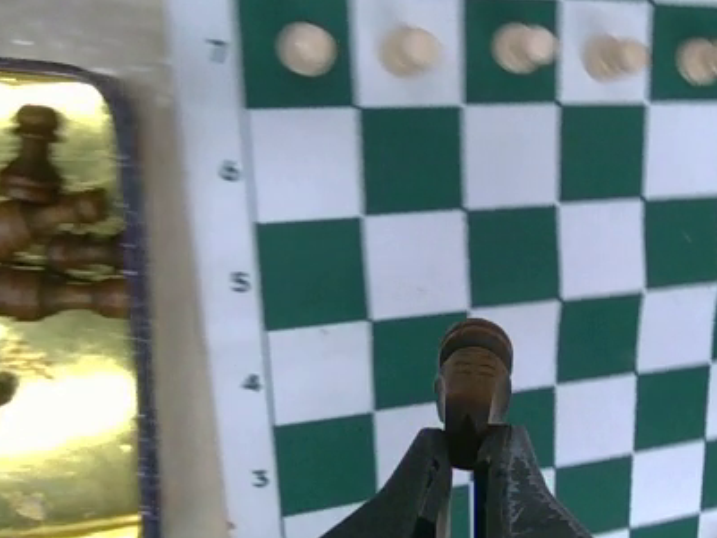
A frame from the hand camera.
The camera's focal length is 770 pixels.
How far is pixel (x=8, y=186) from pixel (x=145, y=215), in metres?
0.038 m.
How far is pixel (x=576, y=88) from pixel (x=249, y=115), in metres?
0.116 m.
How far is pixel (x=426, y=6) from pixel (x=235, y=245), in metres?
0.103 m.
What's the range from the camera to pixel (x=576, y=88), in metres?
0.278 m.
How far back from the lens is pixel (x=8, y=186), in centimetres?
24.2 cm.
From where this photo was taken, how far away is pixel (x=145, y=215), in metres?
0.264 m.
